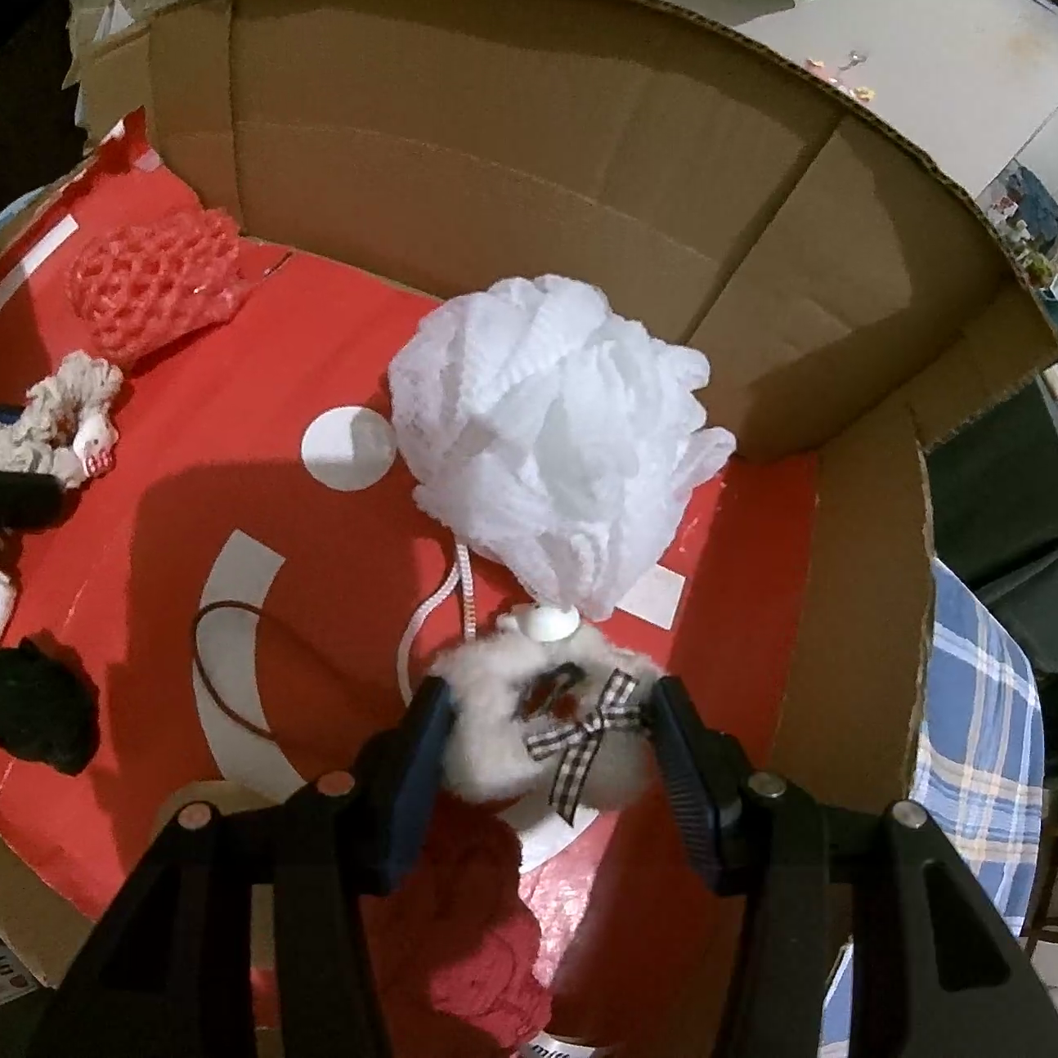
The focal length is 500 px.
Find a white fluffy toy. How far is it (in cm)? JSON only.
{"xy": [501, 753], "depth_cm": 10.1}
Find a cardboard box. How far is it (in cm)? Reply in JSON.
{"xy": [447, 148], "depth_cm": 11.9}
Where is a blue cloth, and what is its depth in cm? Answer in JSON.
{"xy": [969, 675], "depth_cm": 19.4}
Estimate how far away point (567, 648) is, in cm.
12.7
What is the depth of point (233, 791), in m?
0.102
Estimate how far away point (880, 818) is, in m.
0.067
